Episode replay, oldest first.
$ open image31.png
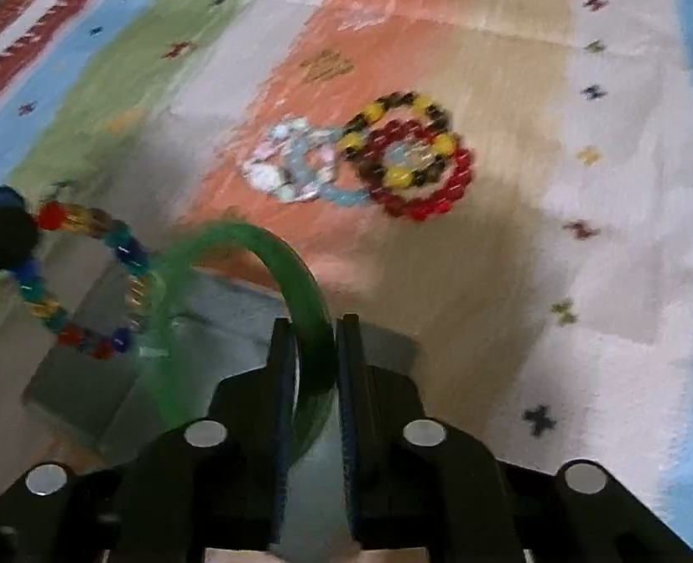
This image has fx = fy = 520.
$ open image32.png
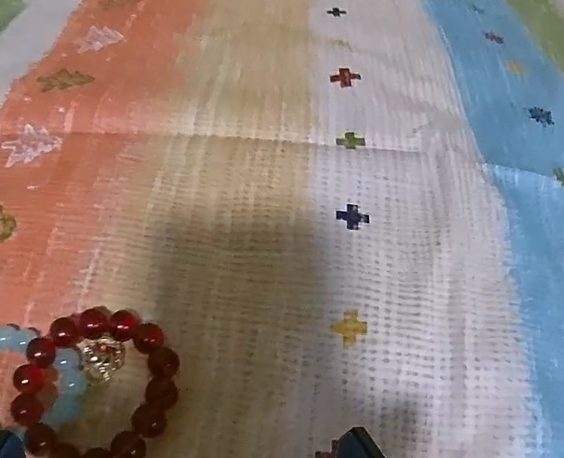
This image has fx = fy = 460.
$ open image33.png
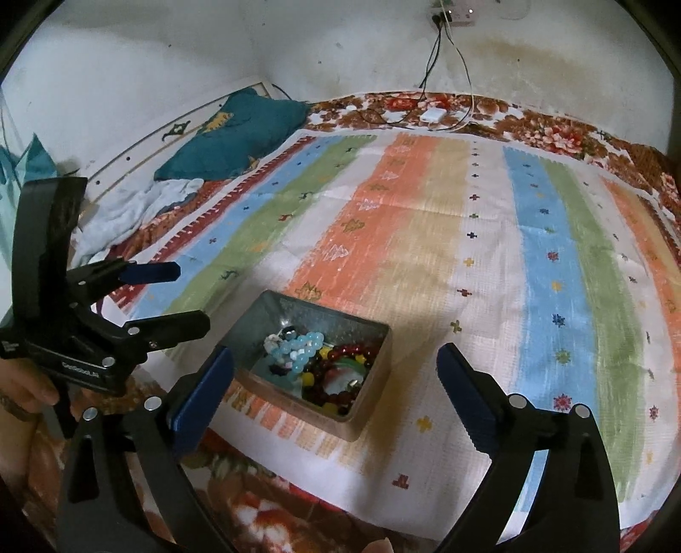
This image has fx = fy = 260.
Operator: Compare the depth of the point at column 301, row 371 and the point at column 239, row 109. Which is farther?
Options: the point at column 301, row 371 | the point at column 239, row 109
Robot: the point at column 239, row 109
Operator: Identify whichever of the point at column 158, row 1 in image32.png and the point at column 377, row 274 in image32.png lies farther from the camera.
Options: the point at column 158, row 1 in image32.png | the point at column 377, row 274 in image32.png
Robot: the point at column 158, row 1 in image32.png
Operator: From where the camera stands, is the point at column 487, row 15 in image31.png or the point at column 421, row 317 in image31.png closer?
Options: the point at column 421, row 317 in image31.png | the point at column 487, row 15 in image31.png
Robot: the point at column 421, row 317 in image31.png
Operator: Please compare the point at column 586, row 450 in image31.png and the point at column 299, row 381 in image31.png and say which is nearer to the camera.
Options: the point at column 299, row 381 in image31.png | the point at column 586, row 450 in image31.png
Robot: the point at column 299, row 381 in image31.png
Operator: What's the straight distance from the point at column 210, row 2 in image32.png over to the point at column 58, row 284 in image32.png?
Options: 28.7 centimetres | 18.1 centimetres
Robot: 28.7 centimetres
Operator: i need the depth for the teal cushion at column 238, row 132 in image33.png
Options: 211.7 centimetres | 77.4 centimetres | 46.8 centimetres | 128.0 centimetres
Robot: 77.4 centimetres
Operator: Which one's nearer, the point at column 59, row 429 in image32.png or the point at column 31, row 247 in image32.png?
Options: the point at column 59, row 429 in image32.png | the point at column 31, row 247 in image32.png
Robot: the point at column 59, row 429 in image32.png
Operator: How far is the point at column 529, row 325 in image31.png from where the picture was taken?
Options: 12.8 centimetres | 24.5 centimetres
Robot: 24.5 centimetres
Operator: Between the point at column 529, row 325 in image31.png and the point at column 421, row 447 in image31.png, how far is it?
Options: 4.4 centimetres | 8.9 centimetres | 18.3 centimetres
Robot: 18.3 centimetres
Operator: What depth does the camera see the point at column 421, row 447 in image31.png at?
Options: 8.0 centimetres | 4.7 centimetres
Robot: 8.0 centimetres
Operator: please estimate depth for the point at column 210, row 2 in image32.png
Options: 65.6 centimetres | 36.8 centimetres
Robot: 36.8 centimetres
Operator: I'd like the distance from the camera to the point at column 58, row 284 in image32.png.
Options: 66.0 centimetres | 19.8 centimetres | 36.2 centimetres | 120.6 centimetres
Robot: 19.8 centimetres
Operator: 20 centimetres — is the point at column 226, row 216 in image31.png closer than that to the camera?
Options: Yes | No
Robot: No
